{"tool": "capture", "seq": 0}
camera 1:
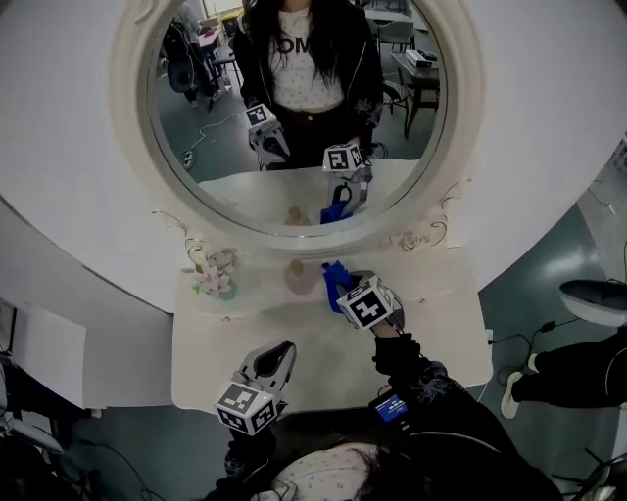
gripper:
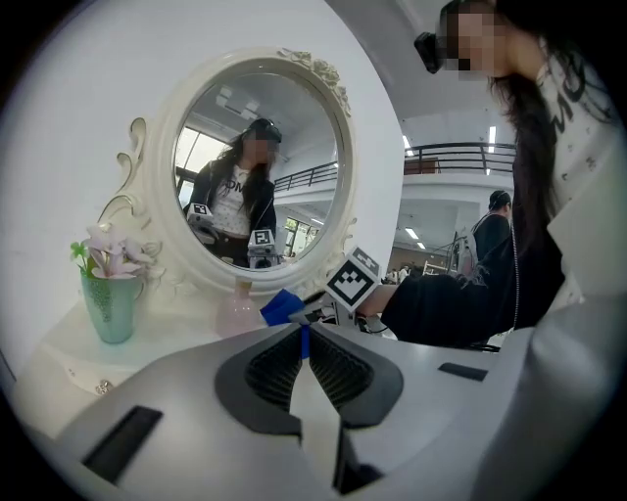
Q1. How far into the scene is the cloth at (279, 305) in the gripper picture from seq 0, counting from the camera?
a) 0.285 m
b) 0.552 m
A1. a) 0.285 m

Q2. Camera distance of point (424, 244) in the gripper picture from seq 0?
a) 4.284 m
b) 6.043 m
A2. a) 4.284 m

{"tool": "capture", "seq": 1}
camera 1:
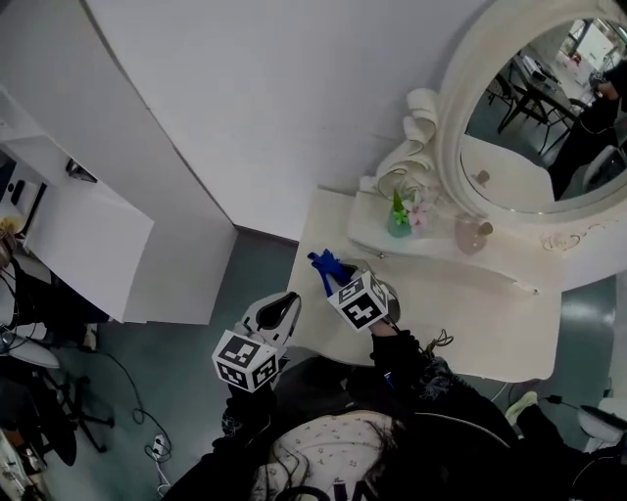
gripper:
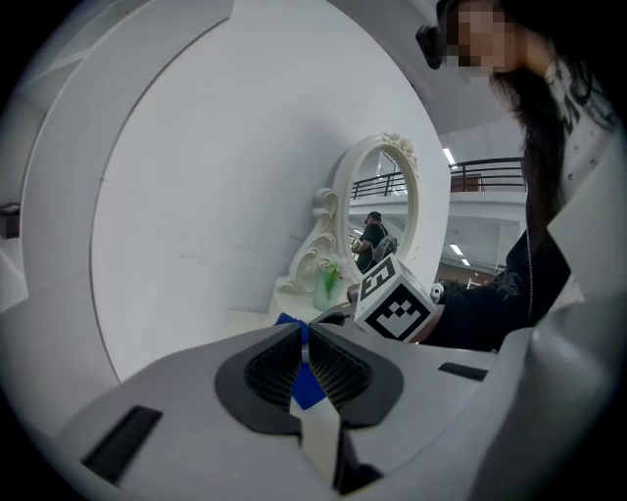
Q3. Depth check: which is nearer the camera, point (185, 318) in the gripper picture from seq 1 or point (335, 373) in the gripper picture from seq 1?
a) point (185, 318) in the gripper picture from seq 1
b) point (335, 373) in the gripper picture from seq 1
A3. b) point (335, 373) in the gripper picture from seq 1

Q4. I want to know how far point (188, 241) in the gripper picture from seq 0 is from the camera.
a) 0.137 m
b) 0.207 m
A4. b) 0.207 m

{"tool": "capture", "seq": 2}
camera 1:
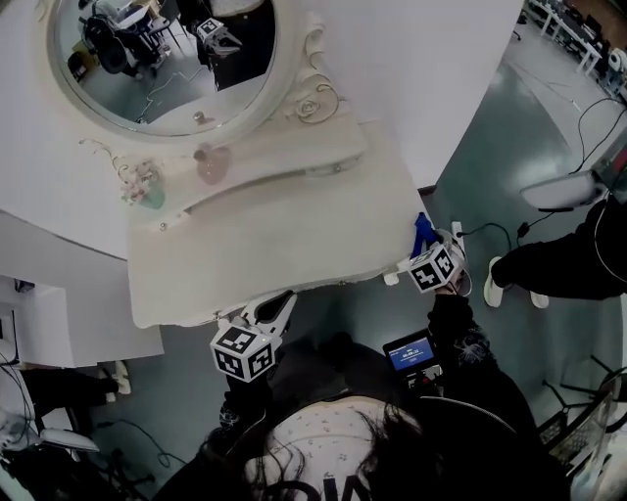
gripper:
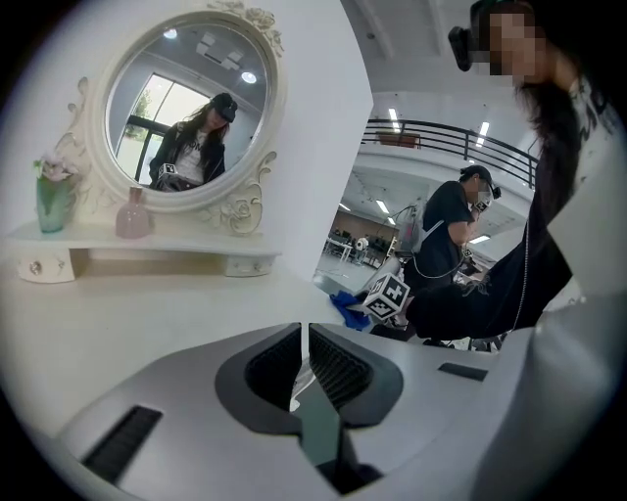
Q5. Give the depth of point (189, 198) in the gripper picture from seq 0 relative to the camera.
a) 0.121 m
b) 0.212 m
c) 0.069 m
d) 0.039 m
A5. b) 0.212 m

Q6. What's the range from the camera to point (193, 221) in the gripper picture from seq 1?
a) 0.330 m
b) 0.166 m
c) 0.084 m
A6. a) 0.330 m

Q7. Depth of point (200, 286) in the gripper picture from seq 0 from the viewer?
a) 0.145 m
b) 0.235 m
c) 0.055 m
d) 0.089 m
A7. b) 0.235 m

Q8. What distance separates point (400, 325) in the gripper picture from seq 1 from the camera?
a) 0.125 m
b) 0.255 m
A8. a) 0.125 m

